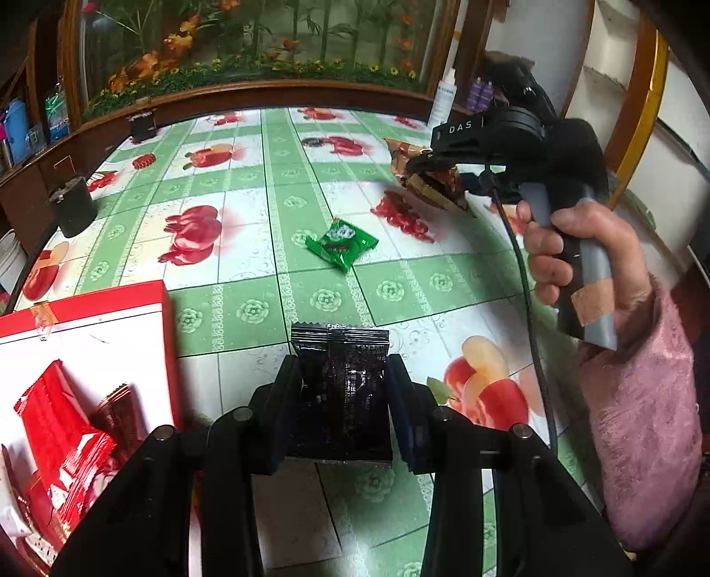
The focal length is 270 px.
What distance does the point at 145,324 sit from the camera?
0.157 metres

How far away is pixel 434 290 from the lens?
0.719 feet

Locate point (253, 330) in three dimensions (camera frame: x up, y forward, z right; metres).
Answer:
(-0.026, 0.174, -0.059)

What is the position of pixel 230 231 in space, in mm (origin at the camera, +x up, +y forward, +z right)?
(54, 232, -102)

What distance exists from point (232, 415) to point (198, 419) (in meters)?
0.087

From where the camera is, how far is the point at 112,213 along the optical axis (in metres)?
0.235

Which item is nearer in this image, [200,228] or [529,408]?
[529,408]

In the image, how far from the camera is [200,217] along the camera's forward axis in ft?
0.791

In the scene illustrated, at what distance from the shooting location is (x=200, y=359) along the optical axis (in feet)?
0.509

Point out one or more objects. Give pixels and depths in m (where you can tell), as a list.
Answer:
- red-and-white box (89, 329)
- green-and-white fruit-print cloth (266, 187): 0.287 m
- black cup (73, 207)
- black snack packet (344, 391): 0.109 m
- green snack packet (342, 242): 0.219 m
- wooden-framed flower panel (249, 49)

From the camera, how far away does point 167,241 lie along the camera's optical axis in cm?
21.6

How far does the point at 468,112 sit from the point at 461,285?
1.456m

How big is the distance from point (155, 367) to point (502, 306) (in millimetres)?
279

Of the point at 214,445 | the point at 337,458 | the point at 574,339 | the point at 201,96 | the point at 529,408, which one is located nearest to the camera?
the point at 214,445

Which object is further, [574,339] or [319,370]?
[574,339]

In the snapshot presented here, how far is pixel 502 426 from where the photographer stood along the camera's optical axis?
14.8cm

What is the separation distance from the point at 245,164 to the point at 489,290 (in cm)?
32.8

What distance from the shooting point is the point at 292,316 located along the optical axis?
185 mm
